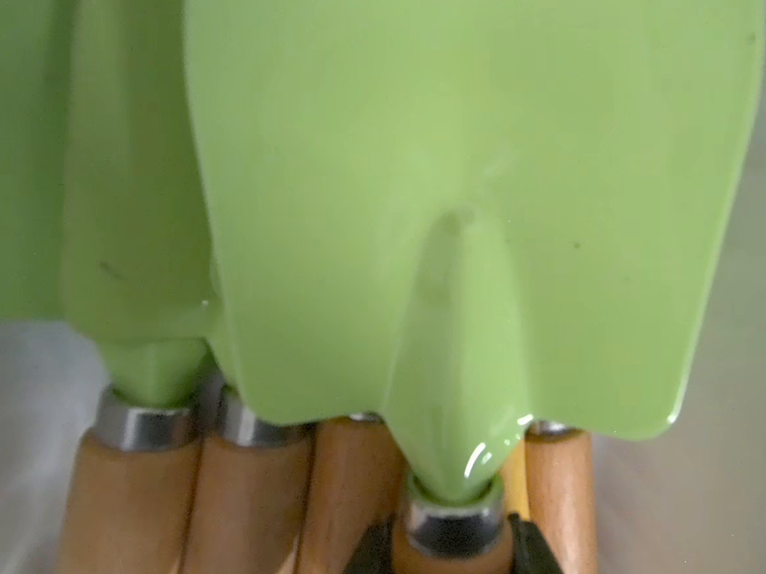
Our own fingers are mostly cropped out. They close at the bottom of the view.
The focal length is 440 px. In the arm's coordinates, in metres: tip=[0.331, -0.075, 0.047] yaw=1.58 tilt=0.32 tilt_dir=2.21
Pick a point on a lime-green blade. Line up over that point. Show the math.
Lime-green blade: pixel (472, 102)
Going straight down, the gripper lands at: (442, 550)
Gap right in the image ≈ 0.000 m
Gap up in the image ≈ 0.082 m
Image right, in the arm's axes = (cos(yaw), sin(yaw)) = (cos(1.58), sin(1.58)) = (-0.009, 1.000)
Image up, in the arm's axes = (-sin(yaw), cos(yaw)) = (-1.000, -0.009)
Move = gap right * image right + gap up * image up = 0.000 * (-0.009, 1.000) + 0.082 * (-1.000, -0.009) = (-0.082, -0.001) m
New position = tip + move = (0.331, -0.075) + (-0.082, -0.001) = (0.249, -0.076) m
Length of the move = sqrt((-0.082)^2 + (-0.001)^2) = 0.082 m
Lined up before the move (within 0.02 m)? 0.082 >= 0.02, so no
